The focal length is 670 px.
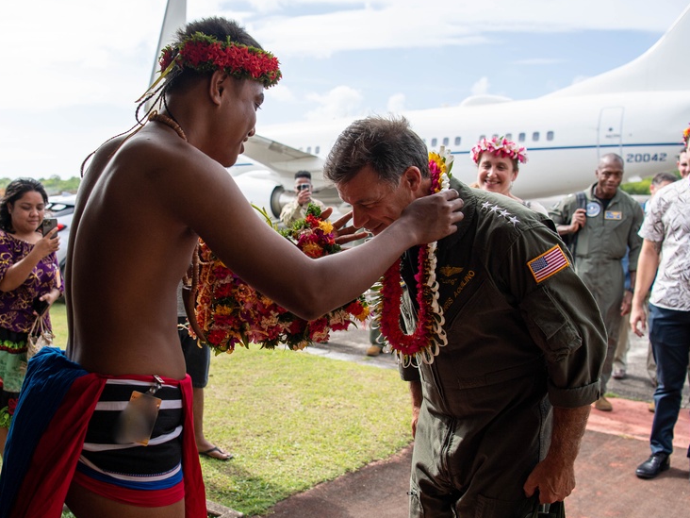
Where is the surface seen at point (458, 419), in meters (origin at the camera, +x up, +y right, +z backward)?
(-0.58, 0.41, -2.45)

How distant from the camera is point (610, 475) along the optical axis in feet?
16.5

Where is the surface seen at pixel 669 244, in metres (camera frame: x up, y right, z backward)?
(0.11, 2.45, -5.23)

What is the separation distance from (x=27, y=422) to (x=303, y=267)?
880 millimetres

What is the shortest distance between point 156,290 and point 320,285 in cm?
43

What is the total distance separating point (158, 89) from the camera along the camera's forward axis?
199 centimetres

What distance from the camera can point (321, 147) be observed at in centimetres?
2365

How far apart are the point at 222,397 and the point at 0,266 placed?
2950 mm

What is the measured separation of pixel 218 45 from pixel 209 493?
3.33m

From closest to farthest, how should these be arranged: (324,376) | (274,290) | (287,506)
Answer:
(274,290)
(287,506)
(324,376)

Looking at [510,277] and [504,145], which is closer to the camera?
[510,277]

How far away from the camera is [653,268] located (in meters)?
5.39

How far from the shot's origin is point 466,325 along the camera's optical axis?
2307 mm

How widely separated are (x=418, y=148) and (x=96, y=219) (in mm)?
1079

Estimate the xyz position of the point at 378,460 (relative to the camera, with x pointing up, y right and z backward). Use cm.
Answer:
(-152, 25, -506)

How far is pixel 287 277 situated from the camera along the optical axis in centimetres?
166

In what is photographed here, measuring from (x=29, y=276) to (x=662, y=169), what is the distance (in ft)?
60.5

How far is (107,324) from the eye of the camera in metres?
1.71

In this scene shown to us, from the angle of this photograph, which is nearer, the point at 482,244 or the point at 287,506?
the point at 482,244

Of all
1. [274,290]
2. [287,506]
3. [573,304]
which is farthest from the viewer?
[287,506]

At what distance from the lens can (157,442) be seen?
1745 mm

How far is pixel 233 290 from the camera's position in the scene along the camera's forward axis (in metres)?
2.49

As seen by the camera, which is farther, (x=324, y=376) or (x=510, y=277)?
(x=324, y=376)
